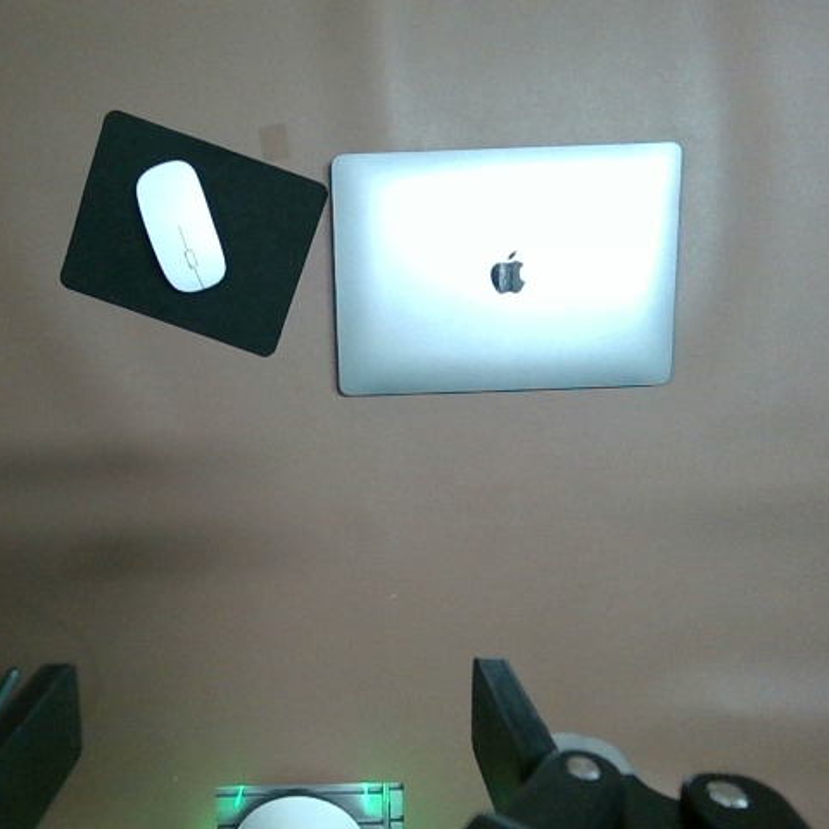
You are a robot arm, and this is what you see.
Compared with 4 cm, is the white mouse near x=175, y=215 wider?
a: Yes
b: No
-> a
The dark apple logo is the destination. Which way should the white mouse be pushed: left or right?
a: right
b: left
-> a
